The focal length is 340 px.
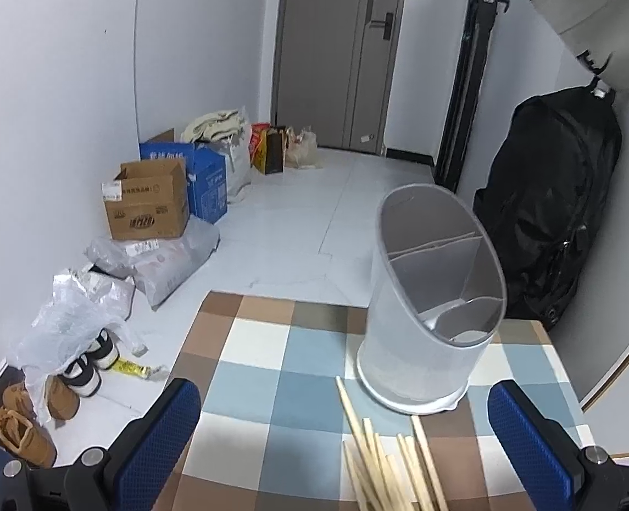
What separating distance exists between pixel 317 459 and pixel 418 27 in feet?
8.062

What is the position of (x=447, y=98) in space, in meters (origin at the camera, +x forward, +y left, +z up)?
(2.066, -0.897, 1.122)

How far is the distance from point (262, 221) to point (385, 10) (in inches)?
68.14

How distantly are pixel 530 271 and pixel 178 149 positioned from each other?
3.807 feet

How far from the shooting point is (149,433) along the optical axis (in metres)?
0.072

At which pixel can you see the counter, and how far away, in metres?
[256,354], 0.328 metres

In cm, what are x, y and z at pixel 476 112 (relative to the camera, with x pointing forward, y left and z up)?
(120.3, -65.2, 60.9)

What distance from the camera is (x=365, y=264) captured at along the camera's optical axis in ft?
3.978

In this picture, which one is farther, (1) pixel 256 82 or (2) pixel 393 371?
(1) pixel 256 82

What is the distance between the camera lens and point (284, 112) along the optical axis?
241.0 cm

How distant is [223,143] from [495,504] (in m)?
1.432

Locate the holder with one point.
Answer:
[432, 310]

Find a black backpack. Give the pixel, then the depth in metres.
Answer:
[552,206], 0.366 metres

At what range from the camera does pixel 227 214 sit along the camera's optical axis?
1.465 metres

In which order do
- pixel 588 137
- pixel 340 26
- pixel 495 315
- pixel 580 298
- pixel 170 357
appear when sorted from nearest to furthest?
pixel 495 315, pixel 588 137, pixel 580 298, pixel 170 357, pixel 340 26

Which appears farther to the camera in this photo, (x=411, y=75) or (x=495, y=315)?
(x=411, y=75)

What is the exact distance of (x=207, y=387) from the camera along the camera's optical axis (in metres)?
0.288

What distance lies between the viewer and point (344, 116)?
91.93 inches

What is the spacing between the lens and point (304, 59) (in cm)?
215.9

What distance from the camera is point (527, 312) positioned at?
17.65 inches
